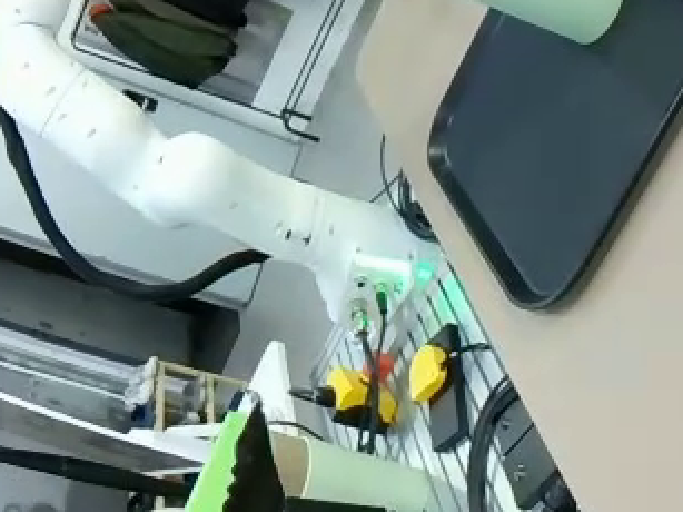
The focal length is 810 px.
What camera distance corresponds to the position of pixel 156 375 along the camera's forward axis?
368.7cm

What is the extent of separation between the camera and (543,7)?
0.566 m

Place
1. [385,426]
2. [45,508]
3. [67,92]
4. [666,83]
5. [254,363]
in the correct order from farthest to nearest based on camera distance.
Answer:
[254,363] > [45,508] > [385,426] > [67,92] > [666,83]

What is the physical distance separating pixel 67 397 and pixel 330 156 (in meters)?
1.877

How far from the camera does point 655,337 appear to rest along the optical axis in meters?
0.453

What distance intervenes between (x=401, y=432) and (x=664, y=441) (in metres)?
0.650

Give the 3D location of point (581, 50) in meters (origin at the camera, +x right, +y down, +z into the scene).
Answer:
(0.190, -0.164, 0.608)

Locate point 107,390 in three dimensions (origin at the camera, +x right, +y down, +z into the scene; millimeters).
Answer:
(-1248, 713, 4133)

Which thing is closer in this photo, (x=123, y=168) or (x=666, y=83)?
(x=666, y=83)

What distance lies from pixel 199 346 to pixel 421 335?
195.25 inches

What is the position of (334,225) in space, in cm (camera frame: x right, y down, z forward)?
(-1.0, -4.0, 108.4)

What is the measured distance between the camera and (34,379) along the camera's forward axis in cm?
399.2

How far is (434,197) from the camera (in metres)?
0.800

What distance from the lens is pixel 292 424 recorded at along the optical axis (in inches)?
50.07

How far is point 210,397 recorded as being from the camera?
3780 millimetres

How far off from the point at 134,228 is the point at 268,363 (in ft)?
11.160

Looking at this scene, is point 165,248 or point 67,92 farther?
point 165,248

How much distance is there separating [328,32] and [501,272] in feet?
13.038

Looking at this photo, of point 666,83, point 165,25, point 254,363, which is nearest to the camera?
point 666,83

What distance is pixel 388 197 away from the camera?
1203 millimetres

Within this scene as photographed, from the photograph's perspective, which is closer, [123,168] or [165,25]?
[123,168]

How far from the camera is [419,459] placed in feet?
3.248

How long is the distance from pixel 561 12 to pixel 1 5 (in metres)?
0.741
